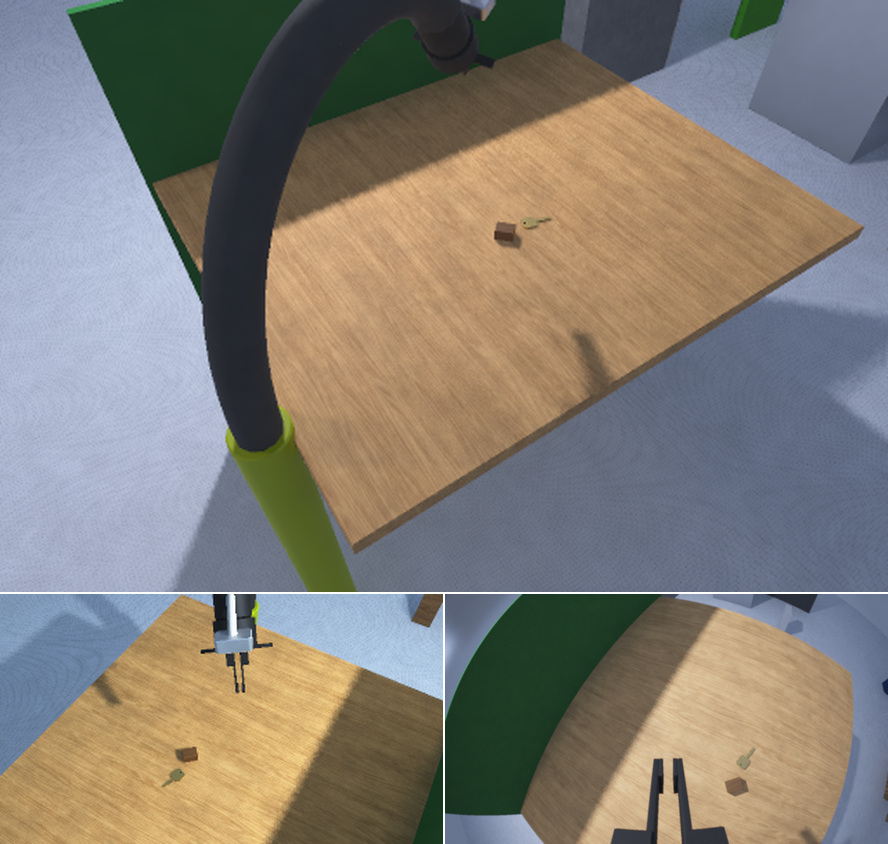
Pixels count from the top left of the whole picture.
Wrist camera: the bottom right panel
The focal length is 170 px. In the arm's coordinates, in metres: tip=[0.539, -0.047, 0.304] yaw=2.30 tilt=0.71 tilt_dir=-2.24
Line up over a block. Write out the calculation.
Block: pixel (733, 785)
Going straight down, the gripper lands at: (687, 773)
Gap right in the image ≈ 0.097 m
Gap up in the image ≈ -0.033 m
Image right, in the arm's axes = (cos(yaw), sin(yaw)) = (cos(2.30), sin(2.30)) = (-0.666, 0.746)
Image up, in the arm's axes = (-sin(yaw), cos(yaw)) = (-0.746, -0.666)
Move = gap right × image right + gap up × image up = 0.097 × (-0.666, 0.746) + (-0.033) × (-0.746, -0.666) = (-0.040, 0.094) m
Goal = tip + move = (0.539, -0.047) + (-0.040, 0.094) = (0.499, 0.047) m
Length of the move = √((-0.040)² + 0.094²) = 0.102 m
Lined up to begin with (within 0.02 m)? 0.102 ≥ 0.02, so no
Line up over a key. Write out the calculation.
Key: pixel (744, 760)
Going straight down, the gripper lands at: (687, 773)
Gap right in the image ≈ 0.130 m
Gap up in the image ≈ 0.019 m
Image right, in the arm's axes = (cos(yaw), sin(yaw)) = (cos(2.30), sin(2.30)) = (-0.666, 0.746)
Image up, in the arm's axes = (-sin(yaw), cos(yaw)) = (-0.746, -0.666)
Move = gap right × image right + gap up × image up = 0.130 × (-0.666, 0.746) + 0.019 × (-0.746, -0.666) = (-0.101, 0.084) m
Goal = tip + move = (0.539, -0.047) + (-0.101, 0.084) = (0.438, 0.037) m
Length of the move = √((-0.101)² + 0.084²) = 0.131 m
Lined up to begin with (within 0.02 m)? 0.131 ≥ 0.02, so no
